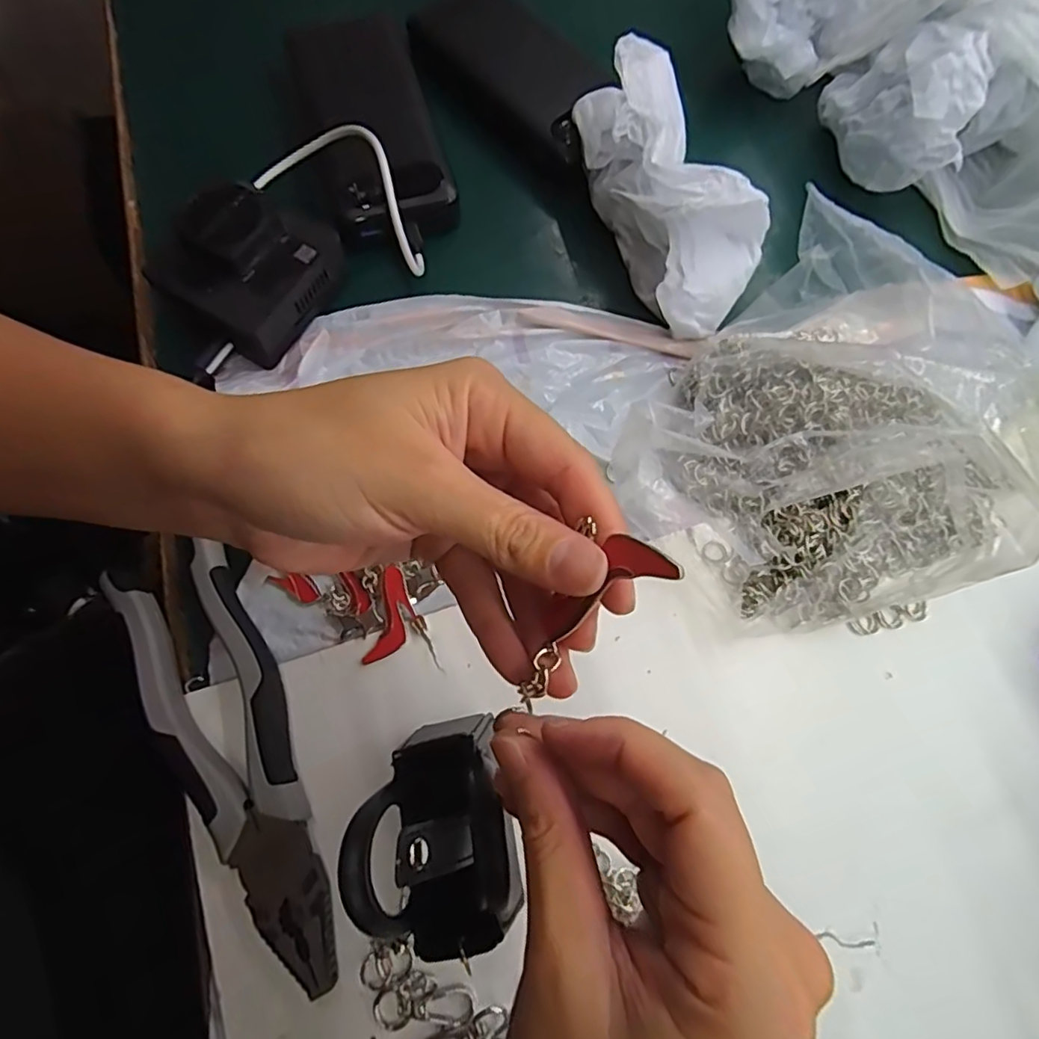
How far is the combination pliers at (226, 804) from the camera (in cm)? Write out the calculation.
Edges: (191, 555), (337, 968)
Actual size across the view ≈ 18.8 cm
Size in the image = sqrt((337 - 191)^2 + (968 - 555)^2) = 438 px
Focal length ≈ 590 px
Depth = focal length * actual size / size in the image = 590 * 18.8 / 438 = 25.3 cm
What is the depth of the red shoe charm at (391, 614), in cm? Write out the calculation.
Edges: (394, 565), (372, 663)
Actual size across the view ≈ 4.9 cm
Size in the image = sqrt((394 - 372)^2 + (663 - 565)^2) = 100 px
Depth = focal length * actual size / size in the image = 590 * 4.9 / 100 = 28.9 cm
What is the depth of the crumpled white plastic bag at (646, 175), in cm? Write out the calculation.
Edges: (581, 98), (730, 312)
Actual size across the view ≈ 13.9 cm
Size in the image = sqrt((730 - 581)^2 + (312 - 98)^2) = 261 px
Depth = focal length * actual size / size in the image = 590 * 13.9 / 261 = 31.4 cm
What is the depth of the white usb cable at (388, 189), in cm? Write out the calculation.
Edges: (252, 180), (424, 273)
Actual size across the view ≈ 10.3 cm
Size in the image = sqrt((424 - 252)^2 + (273 - 180)^2) = 196 px
Depth = focal length * actual size / size in the image = 590 * 10.3 / 196 = 31.0 cm
